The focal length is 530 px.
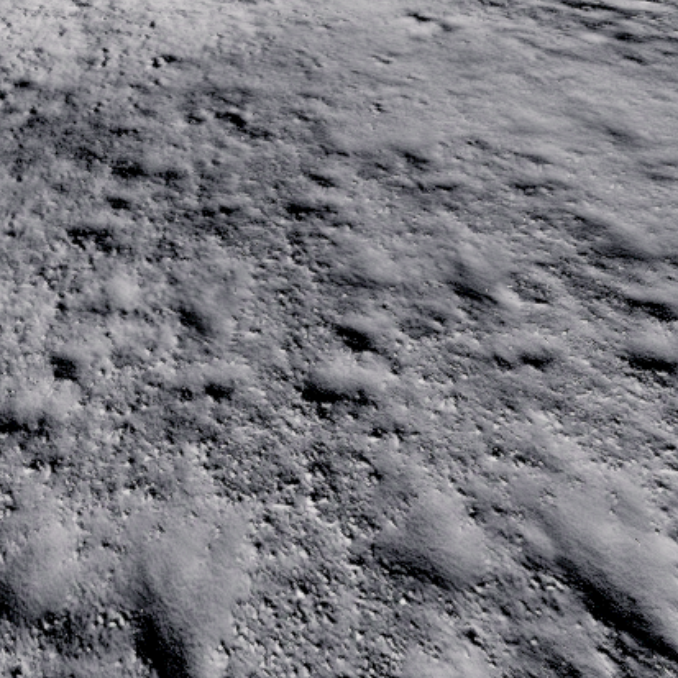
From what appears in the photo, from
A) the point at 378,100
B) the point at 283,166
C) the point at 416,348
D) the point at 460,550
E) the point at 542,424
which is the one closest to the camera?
the point at 460,550

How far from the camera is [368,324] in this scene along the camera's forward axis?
24.9 ft

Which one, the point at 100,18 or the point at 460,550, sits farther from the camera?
the point at 100,18

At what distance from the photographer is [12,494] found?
594cm

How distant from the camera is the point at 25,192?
33.4 ft

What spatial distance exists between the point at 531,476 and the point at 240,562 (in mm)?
3198

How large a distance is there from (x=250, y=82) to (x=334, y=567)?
12393 millimetres

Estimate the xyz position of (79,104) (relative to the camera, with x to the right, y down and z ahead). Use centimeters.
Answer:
(-710, -642, 1303)

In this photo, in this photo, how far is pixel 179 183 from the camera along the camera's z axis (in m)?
10.2

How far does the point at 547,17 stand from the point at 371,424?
50.3 feet

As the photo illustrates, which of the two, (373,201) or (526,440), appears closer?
(526,440)

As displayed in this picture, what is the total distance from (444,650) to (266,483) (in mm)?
2261

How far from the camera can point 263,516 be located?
19.1 ft

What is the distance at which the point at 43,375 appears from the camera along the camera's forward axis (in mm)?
7053

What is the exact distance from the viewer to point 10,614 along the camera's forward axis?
517 cm

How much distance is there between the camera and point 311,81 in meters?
13.3

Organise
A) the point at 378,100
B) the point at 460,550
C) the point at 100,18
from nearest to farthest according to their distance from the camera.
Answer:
the point at 460,550, the point at 378,100, the point at 100,18

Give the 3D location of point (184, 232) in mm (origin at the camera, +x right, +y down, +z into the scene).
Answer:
(-2823, -1959, 9119)

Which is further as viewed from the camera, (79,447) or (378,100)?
(378,100)

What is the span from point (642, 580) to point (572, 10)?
1673 cm

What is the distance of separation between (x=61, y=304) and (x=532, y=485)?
704 centimetres

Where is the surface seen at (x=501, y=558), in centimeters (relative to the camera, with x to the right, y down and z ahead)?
(152, 208, 557)

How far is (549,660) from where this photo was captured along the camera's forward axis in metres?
5.04
